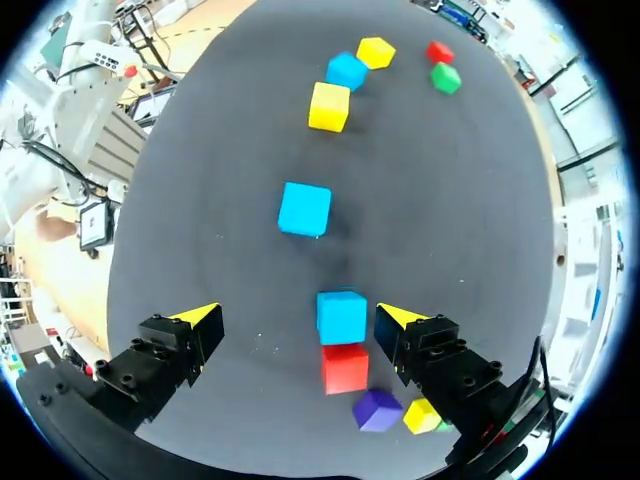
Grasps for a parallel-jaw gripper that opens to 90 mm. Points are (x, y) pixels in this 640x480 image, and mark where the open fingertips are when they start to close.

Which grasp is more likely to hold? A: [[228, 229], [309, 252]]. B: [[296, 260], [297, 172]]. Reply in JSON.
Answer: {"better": "B", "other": "slips"}

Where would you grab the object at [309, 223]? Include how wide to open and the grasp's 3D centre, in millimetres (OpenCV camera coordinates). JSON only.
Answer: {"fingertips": [[269, 209], [338, 222]], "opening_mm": 51, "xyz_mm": [-2, -13, 153]}

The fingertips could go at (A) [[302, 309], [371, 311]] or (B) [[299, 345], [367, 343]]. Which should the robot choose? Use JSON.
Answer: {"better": "A", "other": "slips"}

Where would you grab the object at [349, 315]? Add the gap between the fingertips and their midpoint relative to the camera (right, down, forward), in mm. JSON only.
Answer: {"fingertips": [[302, 313], [370, 310]], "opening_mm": 52, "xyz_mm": [22, 58, 146]}

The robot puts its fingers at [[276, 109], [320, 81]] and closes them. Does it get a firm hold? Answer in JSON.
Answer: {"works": false, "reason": "slips"}

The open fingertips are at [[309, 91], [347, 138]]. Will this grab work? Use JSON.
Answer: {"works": true}

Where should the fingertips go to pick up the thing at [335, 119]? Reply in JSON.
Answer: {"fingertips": [[298, 107], [356, 118]]}

